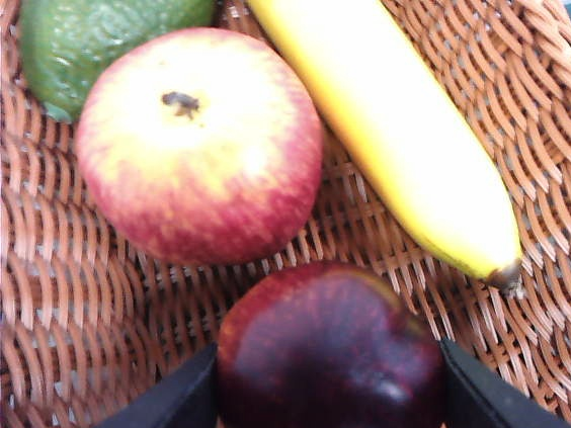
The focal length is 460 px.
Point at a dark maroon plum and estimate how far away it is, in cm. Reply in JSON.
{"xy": [331, 373], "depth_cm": 9.9}
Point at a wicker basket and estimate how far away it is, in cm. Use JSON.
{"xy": [102, 318], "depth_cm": 15.6}
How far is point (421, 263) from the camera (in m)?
0.18
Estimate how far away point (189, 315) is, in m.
0.17
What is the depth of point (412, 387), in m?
0.10
